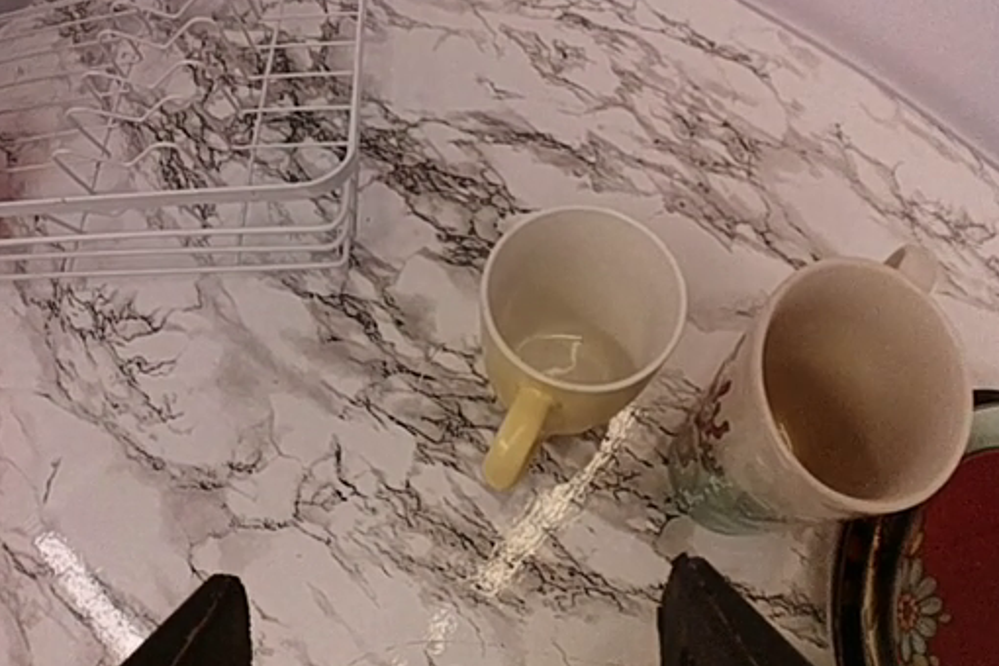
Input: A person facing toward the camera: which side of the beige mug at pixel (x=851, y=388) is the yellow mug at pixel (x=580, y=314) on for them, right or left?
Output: Right
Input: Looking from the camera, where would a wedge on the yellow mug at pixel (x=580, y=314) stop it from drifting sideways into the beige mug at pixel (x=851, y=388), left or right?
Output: Right
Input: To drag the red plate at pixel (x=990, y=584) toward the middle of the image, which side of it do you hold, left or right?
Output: Left
